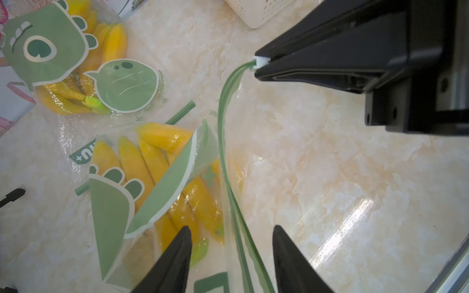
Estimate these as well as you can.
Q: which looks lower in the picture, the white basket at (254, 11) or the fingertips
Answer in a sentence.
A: In the picture, the fingertips appear lower than the white basket at (254, 11).
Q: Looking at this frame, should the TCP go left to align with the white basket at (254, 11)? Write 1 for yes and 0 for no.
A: 0
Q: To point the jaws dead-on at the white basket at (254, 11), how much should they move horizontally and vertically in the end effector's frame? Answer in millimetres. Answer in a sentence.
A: The gripper should go 39 mm to the right and 148 mm up.
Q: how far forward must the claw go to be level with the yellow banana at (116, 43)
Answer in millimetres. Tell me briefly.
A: It's 327 mm.
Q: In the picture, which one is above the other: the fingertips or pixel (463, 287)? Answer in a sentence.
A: The fingertips appear above pixel (463, 287) in the picture.
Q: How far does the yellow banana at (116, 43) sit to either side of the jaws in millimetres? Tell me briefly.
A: From here, 239 mm to the left.
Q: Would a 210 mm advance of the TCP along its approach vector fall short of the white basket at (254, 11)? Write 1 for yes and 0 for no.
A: 1
